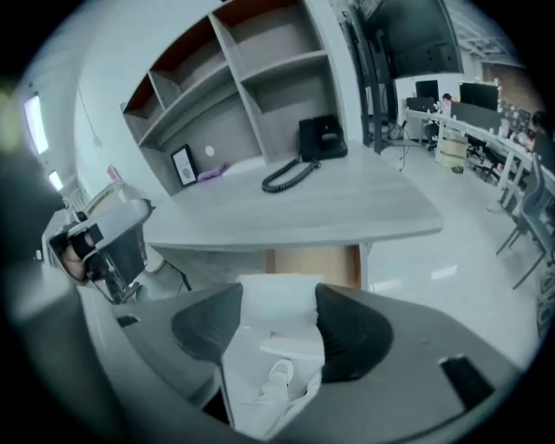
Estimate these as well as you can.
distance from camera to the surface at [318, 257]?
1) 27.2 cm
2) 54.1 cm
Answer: 1)
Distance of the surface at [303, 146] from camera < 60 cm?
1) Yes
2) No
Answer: 1)
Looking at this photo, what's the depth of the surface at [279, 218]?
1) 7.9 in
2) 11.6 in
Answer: 1)
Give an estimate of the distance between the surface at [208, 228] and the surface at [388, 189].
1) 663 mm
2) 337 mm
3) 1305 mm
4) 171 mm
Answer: 2)
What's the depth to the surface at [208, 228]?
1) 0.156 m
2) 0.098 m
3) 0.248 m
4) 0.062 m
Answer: 3)
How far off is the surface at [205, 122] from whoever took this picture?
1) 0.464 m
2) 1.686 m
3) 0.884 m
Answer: 1)
